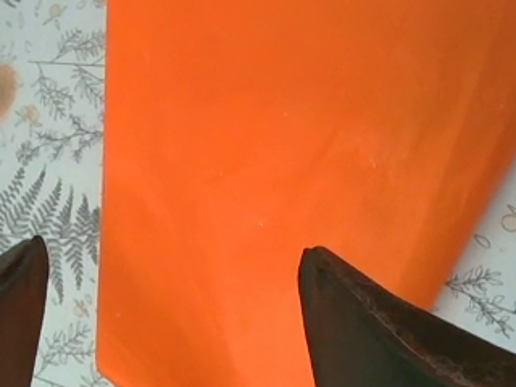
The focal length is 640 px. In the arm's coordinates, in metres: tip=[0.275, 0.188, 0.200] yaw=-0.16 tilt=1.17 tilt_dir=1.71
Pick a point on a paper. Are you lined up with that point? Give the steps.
Paper: pixel (353, 83)
Going straight down, the gripper lands at: (396, 285)
Offset right in the picture ≈ -0.001 m
Offset up in the picture ≈ 0.088 m
Picture right, in the arm's axes = (cos(yaw), sin(yaw)) = (cos(-0.16), sin(-0.16)) = (0.987, -0.159)
Picture up, in the arm's axes = (-sin(yaw), cos(yaw)) = (0.159, 0.987)
Move = offset right * picture right + offset up * picture up = -0.001 * (0.987, -0.159) + 0.088 * (0.159, 0.987) = (0.013, 0.087) m
Target = tip + move = (0.275, 0.188) + (0.013, 0.087) = (0.288, 0.275) m
Length of the move = sqrt(0.013^2 + 0.087^2) = 0.088 m
Lined up (within 0.02 m)? 0.088 >= 0.02, so no
